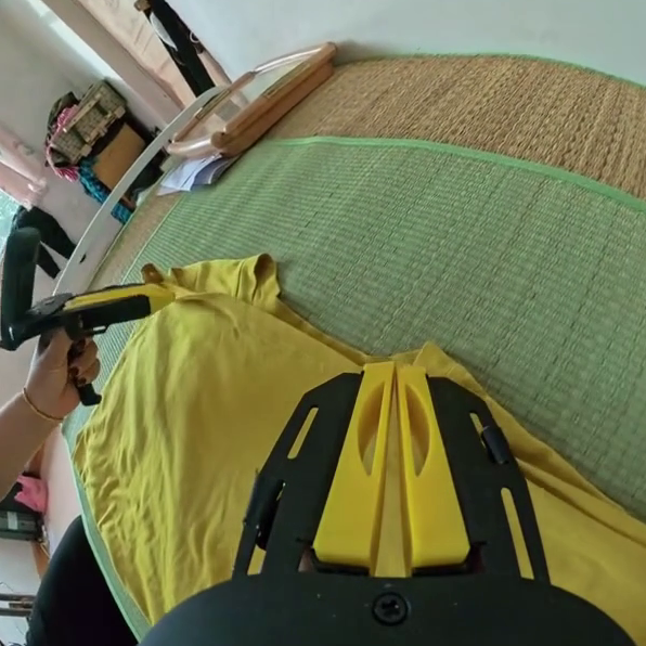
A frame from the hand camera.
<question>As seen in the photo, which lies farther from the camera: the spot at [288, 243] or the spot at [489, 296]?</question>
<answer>spot at [288, 243]</answer>
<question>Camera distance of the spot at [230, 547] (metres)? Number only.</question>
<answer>0.236</answer>
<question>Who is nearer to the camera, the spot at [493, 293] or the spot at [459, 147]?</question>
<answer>spot at [493, 293]</answer>
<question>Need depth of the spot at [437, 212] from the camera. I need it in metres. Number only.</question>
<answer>0.269</answer>
